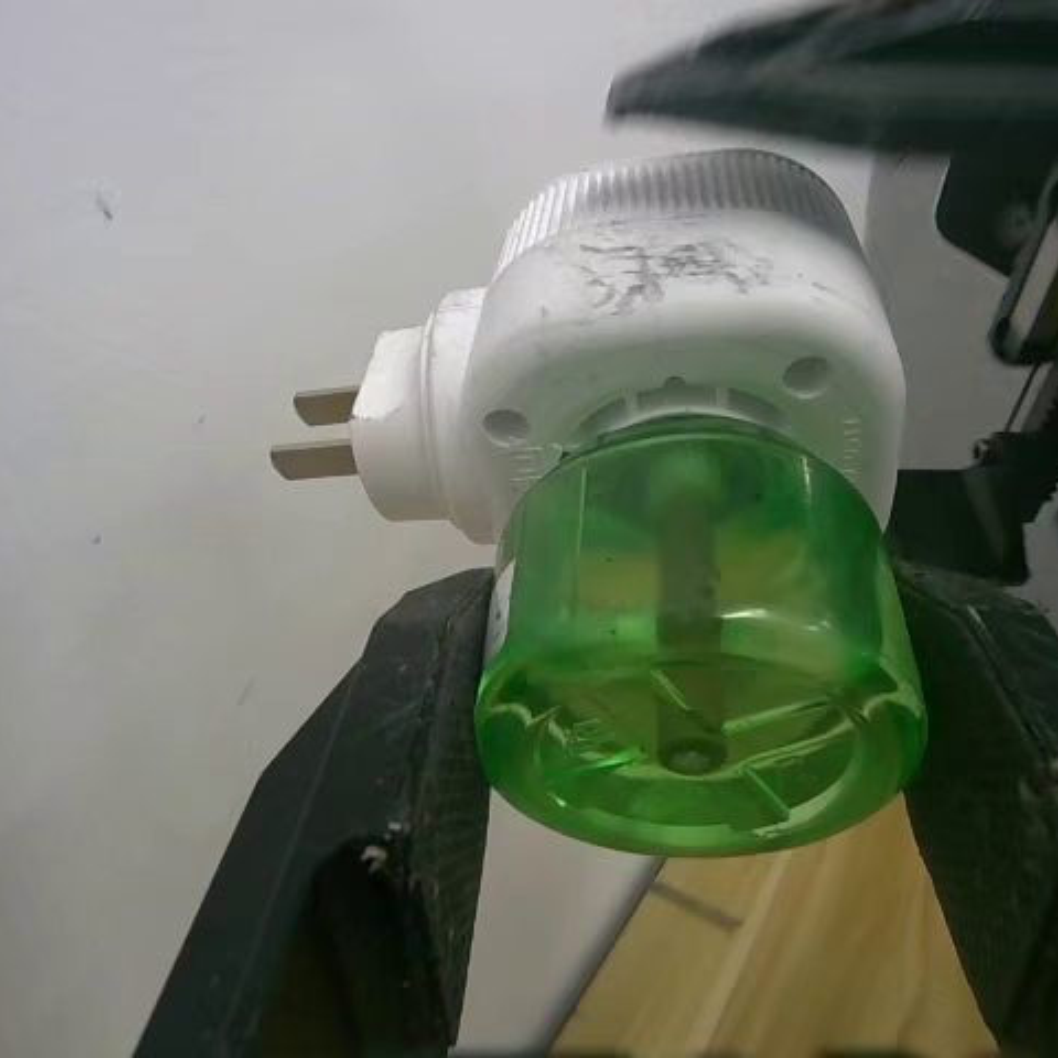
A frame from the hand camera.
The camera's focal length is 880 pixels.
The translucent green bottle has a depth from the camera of 0.073 meters.
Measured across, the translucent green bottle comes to 0.036 meters.
